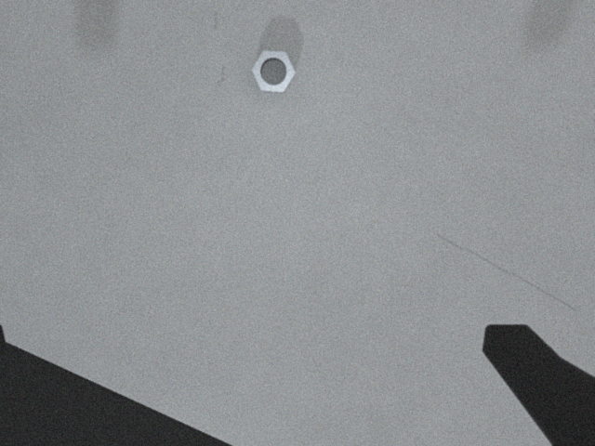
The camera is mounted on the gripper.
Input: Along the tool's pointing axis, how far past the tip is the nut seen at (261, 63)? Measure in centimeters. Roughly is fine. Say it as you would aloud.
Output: three centimetres
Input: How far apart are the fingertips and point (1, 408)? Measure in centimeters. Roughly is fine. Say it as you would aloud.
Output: ten centimetres
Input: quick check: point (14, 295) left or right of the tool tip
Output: left
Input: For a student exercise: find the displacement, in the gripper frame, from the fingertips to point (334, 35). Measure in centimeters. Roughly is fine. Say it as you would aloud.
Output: right two centimetres / up six centimetres / forward four centimetres
